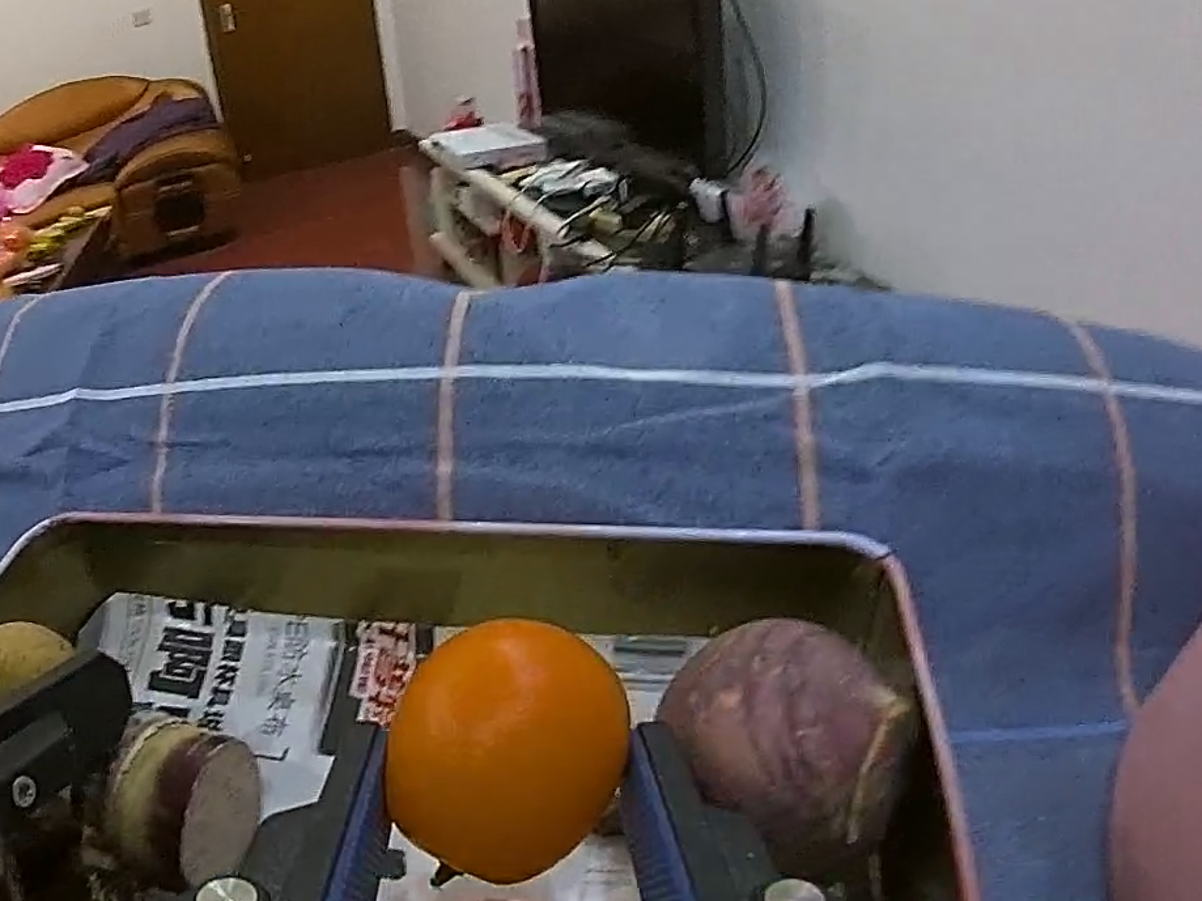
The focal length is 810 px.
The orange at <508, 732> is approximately 0.032 meters in width.
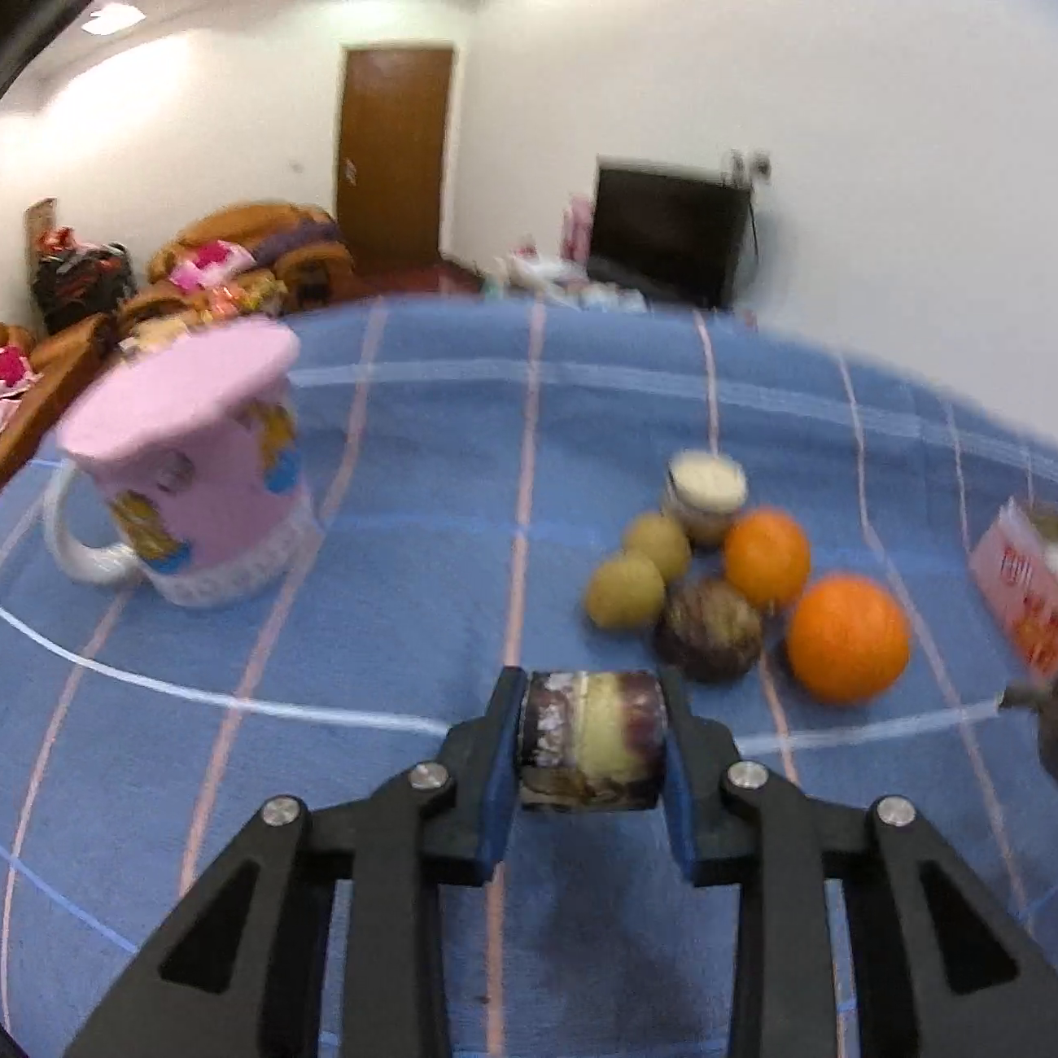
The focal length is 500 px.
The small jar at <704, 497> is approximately 0.033 meters in width.
